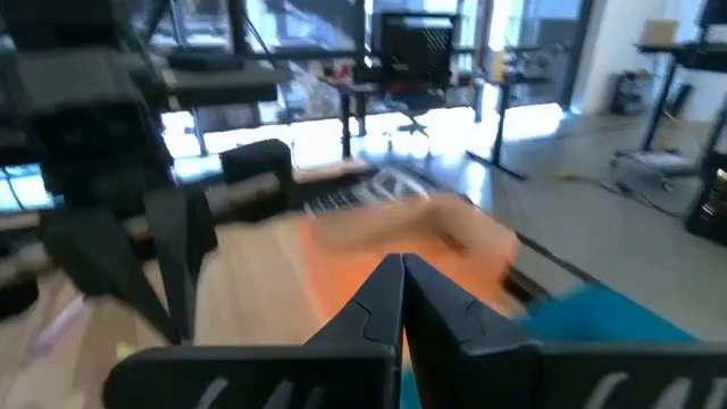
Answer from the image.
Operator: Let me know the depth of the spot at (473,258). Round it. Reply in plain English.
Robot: 36 cm.
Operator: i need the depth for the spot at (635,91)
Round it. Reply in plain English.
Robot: 467 cm from the camera.
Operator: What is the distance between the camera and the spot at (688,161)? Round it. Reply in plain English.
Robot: Its depth is about 303 cm.
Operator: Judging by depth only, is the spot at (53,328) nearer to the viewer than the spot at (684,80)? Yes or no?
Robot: yes
